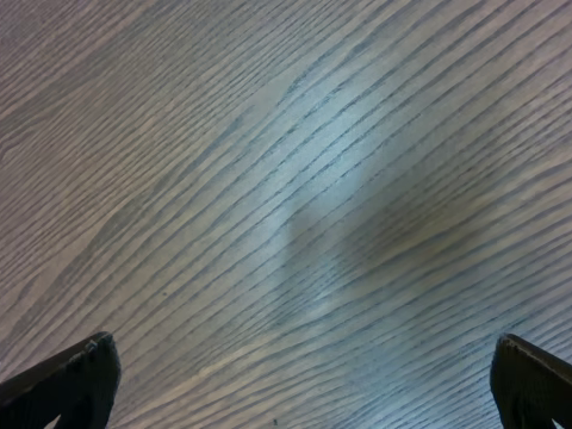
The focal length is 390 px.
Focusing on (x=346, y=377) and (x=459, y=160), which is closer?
(x=459, y=160)

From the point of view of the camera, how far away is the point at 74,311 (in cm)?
27.5

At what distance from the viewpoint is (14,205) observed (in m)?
0.276

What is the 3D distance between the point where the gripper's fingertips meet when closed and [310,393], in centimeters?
17.0

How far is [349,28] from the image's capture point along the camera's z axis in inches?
8.49

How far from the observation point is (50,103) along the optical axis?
0.858 ft

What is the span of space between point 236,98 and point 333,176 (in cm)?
7.5

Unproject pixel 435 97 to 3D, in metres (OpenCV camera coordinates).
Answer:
(0.083, -0.065, 0.210)

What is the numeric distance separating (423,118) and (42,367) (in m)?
0.202

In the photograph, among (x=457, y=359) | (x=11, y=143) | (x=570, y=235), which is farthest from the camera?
(x=11, y=143)

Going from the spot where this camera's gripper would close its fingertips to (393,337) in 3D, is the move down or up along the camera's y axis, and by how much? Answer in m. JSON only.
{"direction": "down", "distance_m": 0.040}

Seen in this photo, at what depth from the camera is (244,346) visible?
25.1 centimetres

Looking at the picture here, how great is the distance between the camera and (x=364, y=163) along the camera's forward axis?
22.2 centimetres

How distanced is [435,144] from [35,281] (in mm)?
283

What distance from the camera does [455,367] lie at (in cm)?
22.4

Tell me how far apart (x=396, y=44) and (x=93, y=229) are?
0.734 ft

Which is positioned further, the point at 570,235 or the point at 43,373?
the point at 570,235

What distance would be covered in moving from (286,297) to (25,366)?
205 mm

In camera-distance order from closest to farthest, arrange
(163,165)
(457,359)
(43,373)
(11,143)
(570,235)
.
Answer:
(43,373), (570,235), (457,359), (163,165), (11,143)

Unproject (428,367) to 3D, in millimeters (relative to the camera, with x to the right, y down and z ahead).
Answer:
(85, 92, 227)

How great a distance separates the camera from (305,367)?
9.60 inches

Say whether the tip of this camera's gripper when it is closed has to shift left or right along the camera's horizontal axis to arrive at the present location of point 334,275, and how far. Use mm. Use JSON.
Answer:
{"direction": "right", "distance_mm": 25}

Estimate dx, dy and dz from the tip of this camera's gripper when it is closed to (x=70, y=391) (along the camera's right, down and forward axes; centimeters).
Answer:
(-4.7, 0.1, -1.7)

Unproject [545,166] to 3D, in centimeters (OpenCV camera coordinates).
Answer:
(14.1, -2.6, 20.2)

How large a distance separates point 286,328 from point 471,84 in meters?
0.179

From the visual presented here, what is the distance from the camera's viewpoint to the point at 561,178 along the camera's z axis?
201 mm

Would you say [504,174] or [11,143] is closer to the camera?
[504,174]
